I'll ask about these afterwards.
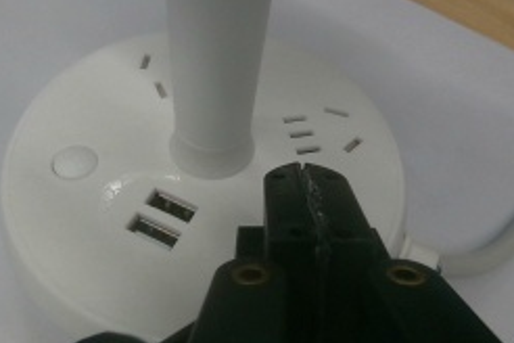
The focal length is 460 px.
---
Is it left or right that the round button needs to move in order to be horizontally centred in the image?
Right.
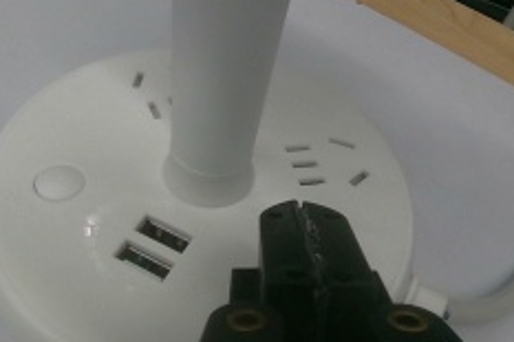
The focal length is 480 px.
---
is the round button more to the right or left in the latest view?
Left.
